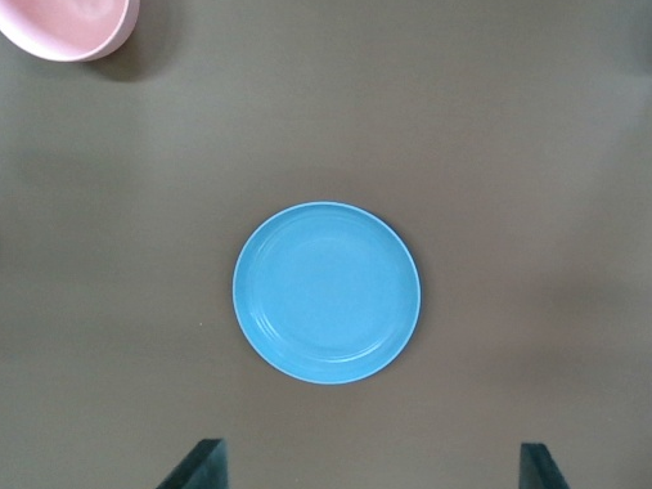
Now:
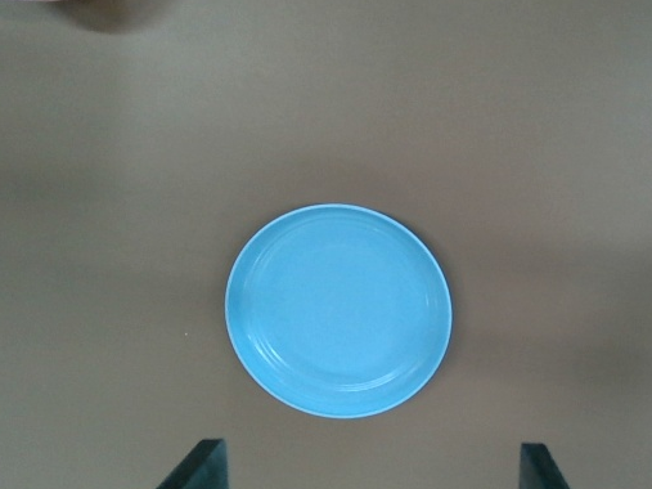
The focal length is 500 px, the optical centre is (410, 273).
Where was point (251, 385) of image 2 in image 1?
[257, 364]
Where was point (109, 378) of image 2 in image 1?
[138, 368]
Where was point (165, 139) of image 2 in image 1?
[177, 162]
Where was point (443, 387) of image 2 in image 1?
[420, 353]
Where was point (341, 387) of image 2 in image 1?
[333, 359]
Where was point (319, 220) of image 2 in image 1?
[305, 217]
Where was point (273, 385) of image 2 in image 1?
[276, 360]
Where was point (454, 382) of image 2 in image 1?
[429, 348]
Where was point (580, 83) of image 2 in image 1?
[505, 90]
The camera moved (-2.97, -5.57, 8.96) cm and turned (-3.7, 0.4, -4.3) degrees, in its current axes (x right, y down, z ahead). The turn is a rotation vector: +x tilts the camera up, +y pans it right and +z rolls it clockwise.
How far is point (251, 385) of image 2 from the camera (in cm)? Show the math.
Match in image 1: (257, 364)
Lens distortion: small
Without the rotation = (257, 364) rotated by (3.7, -0.4, 4.3) degrees = (249, 319)
Shift in y = 319 − 385 = -66 px
Pixels from centre = 319 − 273 = 46 px
Depth = (focal length × move down − pixels from centre × move ahead) ÷ shift = (500 × (-5.57) − 46 × 8.96) ÷ (-66) = (-2785 − 412.16) ÷ (-66) = -3197.16 ÷ (-66) = 48.4 cm
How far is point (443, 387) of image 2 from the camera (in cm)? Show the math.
Match in image 1: (420, 353)
Lens distortion: small
Without the rotation = (420, 353) rotated by (3.7, -0.4, 4.3) degrees = (412, 321)
Shift in y = 321 − 387 = -66 px
Pixels from centre = 321 − 273 = 48 px
Depth = (focal length × move down − pixels from centre × move ahead) ÷ shift = (500 × (-5.57) − 48 × 8.96) ÷ (-66) = (-2785 − 430.08) ÷ (-66) = -3215.08 ÷ (-66) = 48.7 cm
